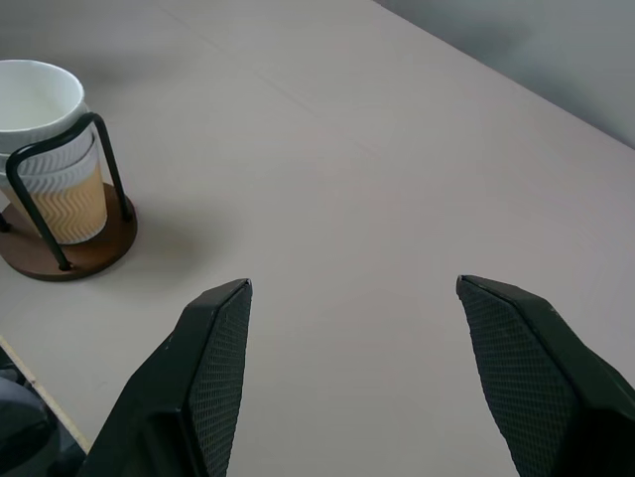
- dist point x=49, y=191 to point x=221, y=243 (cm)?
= 13.4
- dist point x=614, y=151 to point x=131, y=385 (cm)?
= 76.2
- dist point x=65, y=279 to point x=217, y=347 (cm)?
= 28.2
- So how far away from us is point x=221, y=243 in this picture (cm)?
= 34.5
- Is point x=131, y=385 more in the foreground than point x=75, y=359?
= Yes.
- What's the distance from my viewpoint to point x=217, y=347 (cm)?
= 7.4
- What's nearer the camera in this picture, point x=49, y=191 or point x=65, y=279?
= point x=49, y=191
